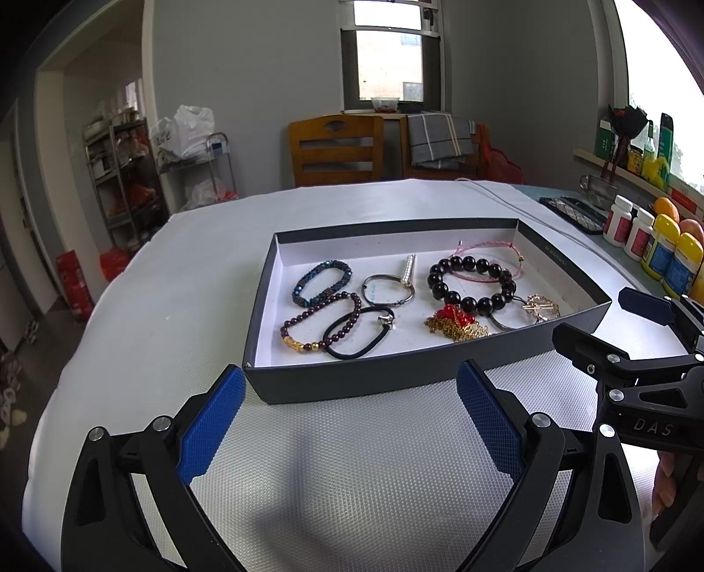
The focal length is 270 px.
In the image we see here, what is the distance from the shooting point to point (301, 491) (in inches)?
4.51

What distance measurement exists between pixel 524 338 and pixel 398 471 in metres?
0.116

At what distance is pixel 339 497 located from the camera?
0.368 ft

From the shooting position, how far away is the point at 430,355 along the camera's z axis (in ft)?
0.472

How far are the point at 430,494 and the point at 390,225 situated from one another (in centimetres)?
24.4

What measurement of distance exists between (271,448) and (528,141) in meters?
1.359

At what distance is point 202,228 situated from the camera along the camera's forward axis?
40.8 centimetres

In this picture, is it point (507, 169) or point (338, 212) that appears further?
point (507, 169)

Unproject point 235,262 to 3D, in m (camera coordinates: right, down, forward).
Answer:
(-0.141, -0.034, 0.306)

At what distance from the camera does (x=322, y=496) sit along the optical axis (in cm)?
11.3

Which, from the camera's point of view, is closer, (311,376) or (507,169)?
(311,376)

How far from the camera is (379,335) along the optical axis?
0.198 m

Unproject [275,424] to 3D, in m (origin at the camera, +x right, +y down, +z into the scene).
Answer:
(-0.048, 0.083, 0.149)

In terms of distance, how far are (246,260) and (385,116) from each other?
1.028 meters

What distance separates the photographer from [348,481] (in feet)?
0.394

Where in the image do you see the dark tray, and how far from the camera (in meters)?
(387, 379), 0.154 meters

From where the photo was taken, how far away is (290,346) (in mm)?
194

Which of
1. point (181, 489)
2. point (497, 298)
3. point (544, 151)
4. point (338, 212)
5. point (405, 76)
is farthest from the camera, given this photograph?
point (405, 76)
